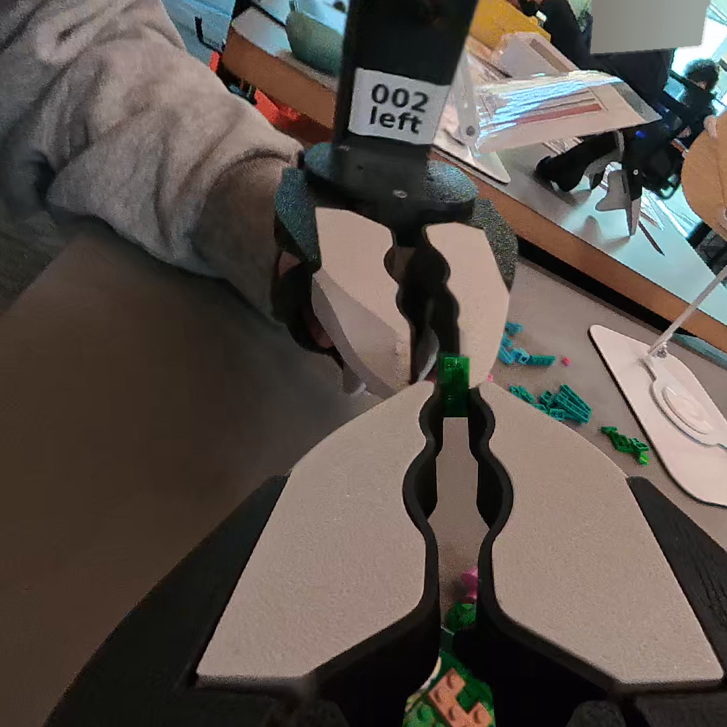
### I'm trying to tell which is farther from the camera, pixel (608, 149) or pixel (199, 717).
pixel (608, 149)

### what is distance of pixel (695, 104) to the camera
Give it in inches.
about 65.7 inches

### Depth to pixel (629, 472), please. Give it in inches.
about 15.0 inches

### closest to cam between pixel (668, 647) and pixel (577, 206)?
pixel (668, 647)

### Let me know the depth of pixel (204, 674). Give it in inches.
about 2.6 inches

